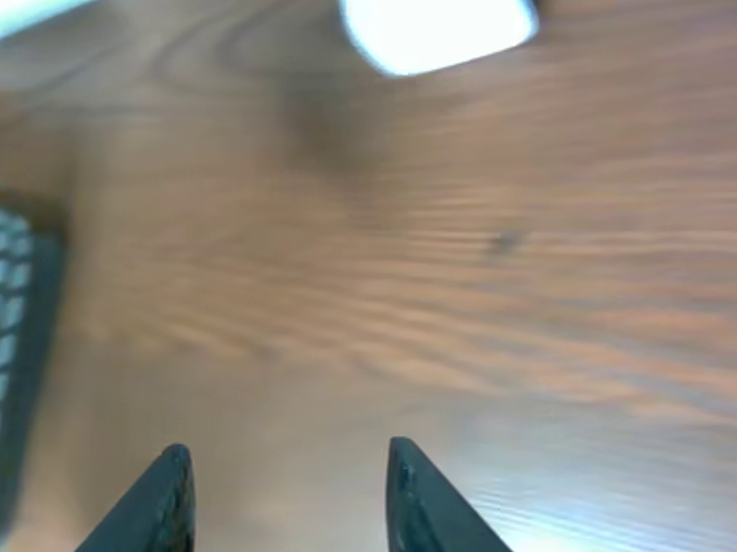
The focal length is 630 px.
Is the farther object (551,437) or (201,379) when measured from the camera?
(201,379)

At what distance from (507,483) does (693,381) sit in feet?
0.347

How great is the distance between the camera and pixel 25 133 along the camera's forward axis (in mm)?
661

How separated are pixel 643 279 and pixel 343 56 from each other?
0.812 feet

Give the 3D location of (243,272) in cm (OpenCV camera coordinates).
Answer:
(-9.6, -0.3, 46.7)

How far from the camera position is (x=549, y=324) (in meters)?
0.353

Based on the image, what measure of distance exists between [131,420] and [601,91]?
422mm

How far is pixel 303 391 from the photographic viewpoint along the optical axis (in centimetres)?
42.7

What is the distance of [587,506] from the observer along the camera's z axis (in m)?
0.332

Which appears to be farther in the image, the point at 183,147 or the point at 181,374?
the point at 183,147

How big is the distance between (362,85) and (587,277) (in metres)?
0.198

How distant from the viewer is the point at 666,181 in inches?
13.13

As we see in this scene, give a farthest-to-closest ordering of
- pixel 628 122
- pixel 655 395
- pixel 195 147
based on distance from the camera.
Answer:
pixel 195 147
pixel 628 122
pixel 655 395

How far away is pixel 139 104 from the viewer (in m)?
0.560

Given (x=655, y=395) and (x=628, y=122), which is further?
(x=628, y=122)

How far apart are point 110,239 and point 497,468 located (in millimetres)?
394

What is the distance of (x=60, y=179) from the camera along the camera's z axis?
24.05 inches

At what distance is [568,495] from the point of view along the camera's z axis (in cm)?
33.7

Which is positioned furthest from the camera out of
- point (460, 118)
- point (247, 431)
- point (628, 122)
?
point (247, 431)

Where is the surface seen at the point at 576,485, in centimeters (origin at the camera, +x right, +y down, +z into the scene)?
(10.3, 10.6, 33.5)

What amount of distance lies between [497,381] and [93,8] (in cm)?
56.3

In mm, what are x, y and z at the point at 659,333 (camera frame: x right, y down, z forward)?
(139, 28, 327)

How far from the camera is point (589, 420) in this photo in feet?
1.103
